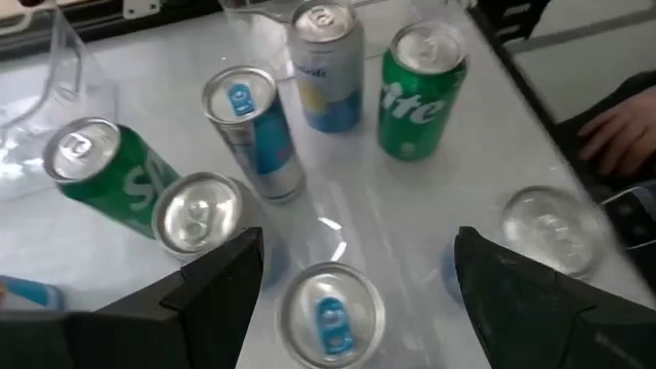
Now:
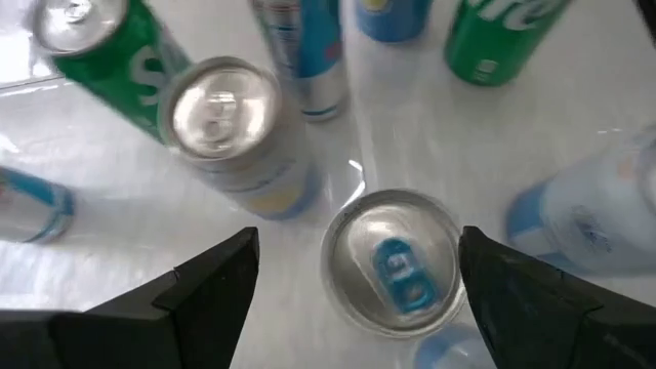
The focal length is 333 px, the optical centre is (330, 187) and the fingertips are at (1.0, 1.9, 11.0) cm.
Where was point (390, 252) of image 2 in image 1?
[326, 308]
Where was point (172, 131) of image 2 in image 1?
[163, 234]
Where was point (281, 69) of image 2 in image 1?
[244, 170]
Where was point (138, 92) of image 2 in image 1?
[130, 201]
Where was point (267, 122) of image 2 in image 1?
[235, 220]
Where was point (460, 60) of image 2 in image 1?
[388, 143]
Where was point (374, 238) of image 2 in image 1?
[316, 297]
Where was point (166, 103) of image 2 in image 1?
[157, 212]
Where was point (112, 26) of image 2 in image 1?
[110, 156]
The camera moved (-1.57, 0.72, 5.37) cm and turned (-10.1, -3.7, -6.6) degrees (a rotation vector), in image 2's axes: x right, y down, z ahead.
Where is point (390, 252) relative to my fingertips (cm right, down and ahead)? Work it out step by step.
Match in image 1: (326, 308)
Lens distortion: small
Corrected for the turn = (326, 308) rotated by (10.1, 3.7, 6.6) degrees = (337, 245)
Shift in x = 337 - 390 = -53 px
Pixels from centre = 337 - 330 = 7 px
Depth = (focal length × move right - pixels from centre × move ahead) / shift = (333 × (-1.57) - 7 × 5.37) / (-53) = (-522.81 - 37.59) / (-53) = -560.4 / (-53) = 10.6 cm
Right of the camera = (x - centre x) × depth / focal length = (390 - 330) × 10.6 / 333 = 1.9 cm
Down from the camera = (y - centre y) × depth / focal length = (252 - 187) × 10.6 / 333 = 2.1 cm
From the fingertips = (right, down, depth) - fingertips = (1.9, 2.1, 10.6) - (1.0, 1.9, 11.0) = (0.9, 0.2, -0.4) cm
Between the fingers? yes
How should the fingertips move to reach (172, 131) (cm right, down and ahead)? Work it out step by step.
Match in image 1: (163, 234)
Lens distortion: small
Corrected for the turn = (163, 234) rotated by (10.1, 3.7, 6.6) degrees = (189, 157)
Shift in y = 157 - 131 = 26 px
Pixels from centre = 157 - 187 = -30 px
Depth = (focal length × move down - pixels from centre × move ahead) / shift = (333 × 0.72 - (-30) × 5.37) / 26 = (239.76 - (-161.1)) / 26 = 400.86 / 26 = 15.4 cm
Right of the camera = (x - centre x) × depth / focal length = (172 - 330) × 15.4 / 333 = -7.3 cm
Down from the camera = (y - centre y) × depth / focal length = (131 - 187) × 15.4 / 333 = -2.6 cm
From the fingertips = (right, down, depth) - fingertips = (-7.3, -2.6, 15.4) - (1.0, 1.9, 11.0) = (-8.3, -4.5, 4.4) cm
Between the fingers? no
